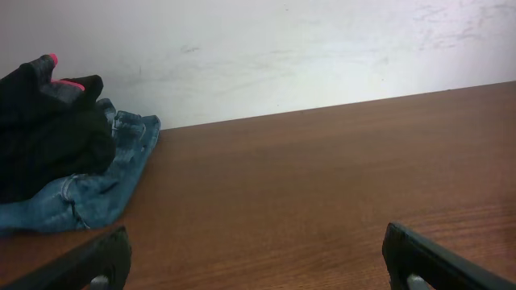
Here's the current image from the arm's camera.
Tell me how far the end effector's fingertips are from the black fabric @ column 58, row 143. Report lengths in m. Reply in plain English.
Distance from the claw tips to the black fabric @ column 58, row 143 is estimated at 0.370 m.
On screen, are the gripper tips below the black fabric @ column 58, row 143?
Yes.
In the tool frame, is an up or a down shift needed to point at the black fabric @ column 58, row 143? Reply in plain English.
To aim directly at the black fabric @ column 58, row 143, the end effector must shift, in its own frame, down.
